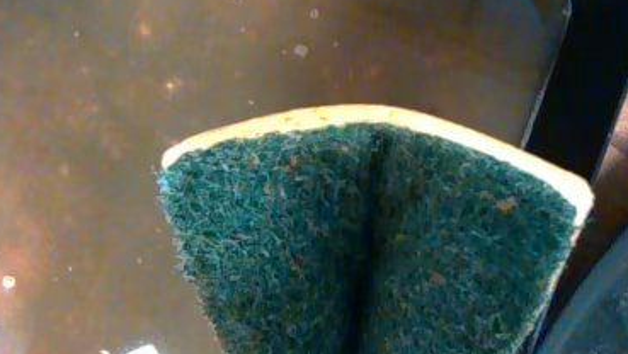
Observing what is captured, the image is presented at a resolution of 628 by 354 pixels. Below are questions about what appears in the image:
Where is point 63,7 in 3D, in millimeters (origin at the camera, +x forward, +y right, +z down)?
(162, -70, -47)

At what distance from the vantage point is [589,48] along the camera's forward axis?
15.1 cm

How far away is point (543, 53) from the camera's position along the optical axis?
16.5 centimetres

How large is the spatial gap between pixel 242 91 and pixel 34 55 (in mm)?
59

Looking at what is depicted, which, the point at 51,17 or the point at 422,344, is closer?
the point at 422,344

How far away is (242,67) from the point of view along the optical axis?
16.4 cm

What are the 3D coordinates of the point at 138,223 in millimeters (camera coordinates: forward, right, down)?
(166, -51, 14)

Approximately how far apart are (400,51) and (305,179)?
4.24 inches

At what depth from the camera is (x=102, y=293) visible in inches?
6.56

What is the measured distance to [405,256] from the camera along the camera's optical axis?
0.221 feet

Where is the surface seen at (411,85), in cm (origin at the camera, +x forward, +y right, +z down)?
(16.5, 2.9, -2.7)

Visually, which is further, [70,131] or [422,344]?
[70,131]

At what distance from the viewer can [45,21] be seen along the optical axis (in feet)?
0.53

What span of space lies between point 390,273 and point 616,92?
3.96 inches

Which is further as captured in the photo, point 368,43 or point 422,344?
point 368,43

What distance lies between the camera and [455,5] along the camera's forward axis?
16.4 centimetres

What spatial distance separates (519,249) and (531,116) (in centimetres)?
11.6

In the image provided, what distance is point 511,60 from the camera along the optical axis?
0.542ft

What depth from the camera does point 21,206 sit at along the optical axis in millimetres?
165

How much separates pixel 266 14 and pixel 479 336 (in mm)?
123

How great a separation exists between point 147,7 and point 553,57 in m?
0.12
